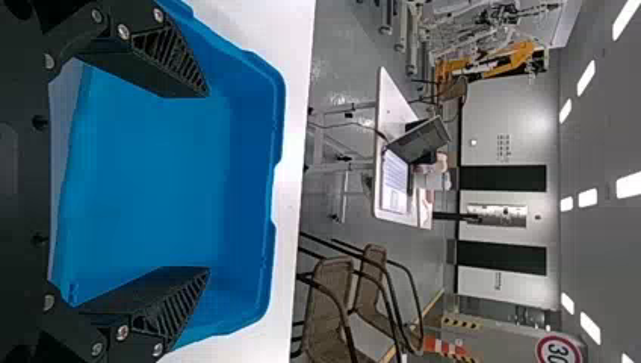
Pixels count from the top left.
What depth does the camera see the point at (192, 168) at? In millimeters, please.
401mm.
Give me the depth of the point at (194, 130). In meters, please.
0.404m.
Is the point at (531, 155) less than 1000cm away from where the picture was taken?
Yes.
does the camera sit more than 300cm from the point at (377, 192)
No.
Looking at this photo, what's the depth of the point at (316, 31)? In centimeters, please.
226.9cm.
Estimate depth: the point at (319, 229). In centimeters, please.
229.8cm.
